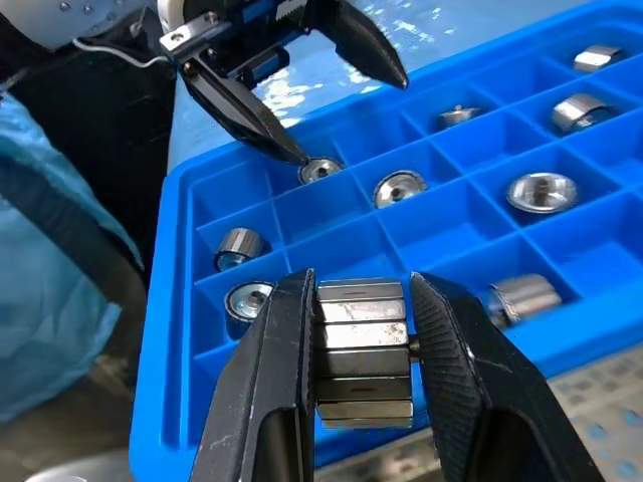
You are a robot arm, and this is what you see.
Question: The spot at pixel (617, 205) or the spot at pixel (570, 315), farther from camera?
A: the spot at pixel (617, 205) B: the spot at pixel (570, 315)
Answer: A

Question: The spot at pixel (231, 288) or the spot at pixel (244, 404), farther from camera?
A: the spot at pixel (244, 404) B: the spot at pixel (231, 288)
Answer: B

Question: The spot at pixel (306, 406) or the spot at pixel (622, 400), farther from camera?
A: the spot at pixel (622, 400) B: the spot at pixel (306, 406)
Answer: A

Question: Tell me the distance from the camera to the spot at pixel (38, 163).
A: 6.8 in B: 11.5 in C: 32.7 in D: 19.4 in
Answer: D

